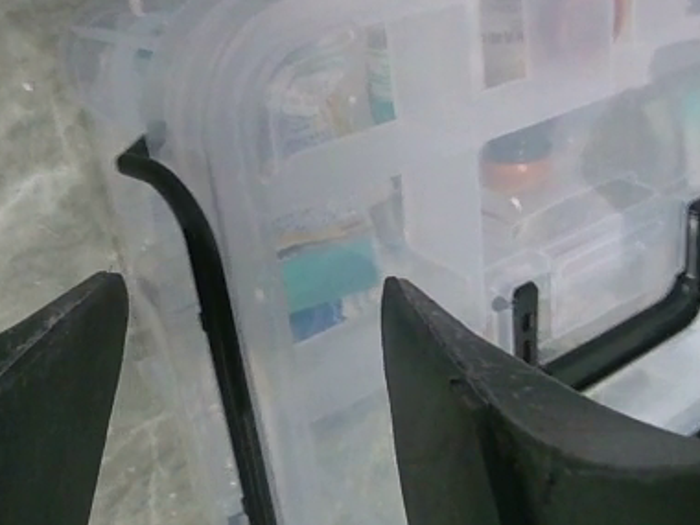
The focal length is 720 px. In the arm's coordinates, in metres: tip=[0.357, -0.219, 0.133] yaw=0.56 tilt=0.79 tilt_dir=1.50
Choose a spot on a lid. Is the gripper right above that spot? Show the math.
Lid: at (481, 115)
Going straight down, the gripper lands at: (287, 294)
Error right in the picture ≈ 0.043 m
Error up in the picture ≈ 0.034 m
Picture right, in the arm's axes = (cos(yaw), sin(yaw)) = (cos(0.56), sin(0.56)) = (0.847, 0.531)
Picture up, in the arm's axes = (-sin(yaw), cos(yaw)) = (-0.531, 0.847)
Move = error right * picture right + error up * picture up = 0.043 * (0.847, 0.531) + 0.034 * (-0.531, 0.847) = (0.018, 0.052) m
New position = tip + move = (0.357, -0.219) + (0.018, 0.052) = (0.375, -0.167) m
Distance to move = sqrt(0.018^2 + 0.052^2) = 0.055 m
Lined up (within 0.02 m)? 0.055 >= 0.02, so no
